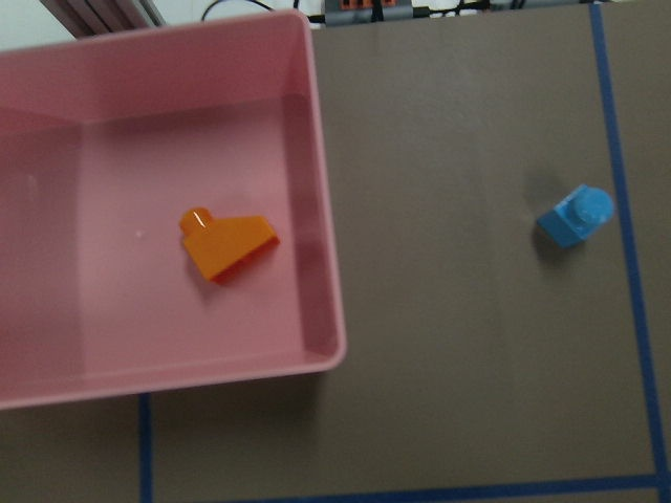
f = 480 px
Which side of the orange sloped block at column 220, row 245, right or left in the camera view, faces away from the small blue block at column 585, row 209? left
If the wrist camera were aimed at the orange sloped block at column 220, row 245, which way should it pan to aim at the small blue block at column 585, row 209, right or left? right
